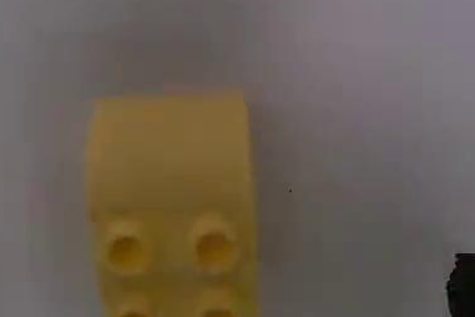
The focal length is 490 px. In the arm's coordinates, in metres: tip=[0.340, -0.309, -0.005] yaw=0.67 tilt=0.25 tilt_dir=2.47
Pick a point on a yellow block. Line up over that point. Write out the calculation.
Yellow block: pixel (176, 222)
Where the gripper would land: (216, 283)
Gap right in the picture ~ -0.007 m
Gap up in the picture ~ 0.014 m
Picture right, in the arm's axes = (cos(yaw), sin(yaw)) = (cos(0.67), sin(0.67)) = (0.784, 0.621)
Picture up, in the arm's axes = (-sin(yaw), cos(yaw)) = (-0.621, 0.784)
Move = gap right * picture right + gap up * picture up = -0.007 * (0.784, 0.621) + 0.014 * (-0.621, 0.784) = (-0.014, 0.007) m
New position = tip + move = (0.340, -0.309) + (-0.014, 0.007) = (0.326, -0.302) m
Length of the move = sqrt((-0.014)**2 + 0.007**2) = 0.016 m
Lined up already (within 0.02 m)? 0.016 < 0.02, so yes
